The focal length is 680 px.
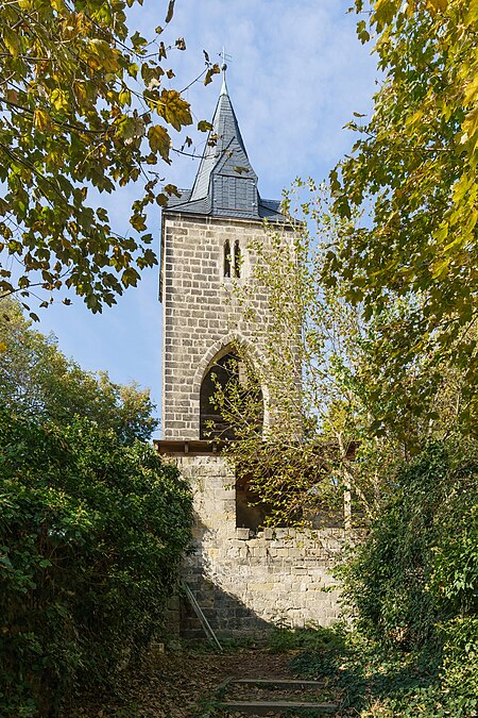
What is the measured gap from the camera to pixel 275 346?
15469 millimetres

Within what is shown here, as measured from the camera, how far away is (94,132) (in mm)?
3762

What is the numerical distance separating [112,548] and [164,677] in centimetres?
280

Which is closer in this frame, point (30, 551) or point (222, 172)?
point (30, 551)

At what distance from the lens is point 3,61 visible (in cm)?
419

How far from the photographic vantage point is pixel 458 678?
5.57 metres

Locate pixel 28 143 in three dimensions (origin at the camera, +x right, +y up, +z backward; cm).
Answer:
(-141, 144, -455)

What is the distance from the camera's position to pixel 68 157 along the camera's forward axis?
14.9 ft

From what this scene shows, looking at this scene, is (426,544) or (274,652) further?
(274,652)

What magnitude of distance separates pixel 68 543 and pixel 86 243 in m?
2.22

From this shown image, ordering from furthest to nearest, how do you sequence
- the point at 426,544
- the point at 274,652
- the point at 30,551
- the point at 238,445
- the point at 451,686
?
the point at 238,445, the point at 274,652, the point at 426,544, the point at 451,686, the point at 30,551

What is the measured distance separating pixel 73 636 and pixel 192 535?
25.0 feet

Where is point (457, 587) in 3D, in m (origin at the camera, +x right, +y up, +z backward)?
(1.88, -1.96, -5.87)

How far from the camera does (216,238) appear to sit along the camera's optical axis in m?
18.4

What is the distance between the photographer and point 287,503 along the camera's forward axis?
41.7 feet

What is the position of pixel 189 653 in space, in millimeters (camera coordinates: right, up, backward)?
(-754, -4490, -10414)

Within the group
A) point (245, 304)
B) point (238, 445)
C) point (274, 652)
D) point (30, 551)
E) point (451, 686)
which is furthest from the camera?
point (245, 304)

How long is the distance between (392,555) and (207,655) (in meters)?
3.85

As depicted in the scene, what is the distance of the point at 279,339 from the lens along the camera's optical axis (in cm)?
1261

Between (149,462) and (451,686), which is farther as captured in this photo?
(149,462)

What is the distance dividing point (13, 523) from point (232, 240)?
49.8 feet

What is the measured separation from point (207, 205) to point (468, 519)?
14.2m

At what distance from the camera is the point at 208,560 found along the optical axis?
1242 cm
